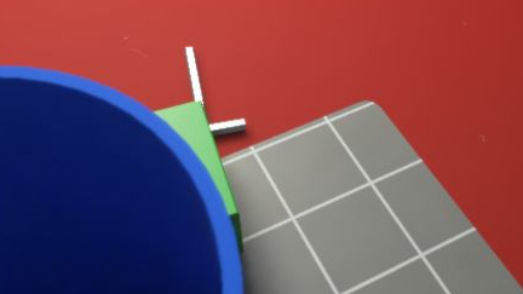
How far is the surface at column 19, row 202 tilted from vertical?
About 1°
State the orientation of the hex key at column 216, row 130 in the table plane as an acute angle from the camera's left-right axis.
About 78°
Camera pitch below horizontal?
About 54°
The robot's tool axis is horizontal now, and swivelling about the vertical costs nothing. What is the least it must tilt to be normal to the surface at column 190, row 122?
About 90°
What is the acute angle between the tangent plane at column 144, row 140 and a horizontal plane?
About 90°
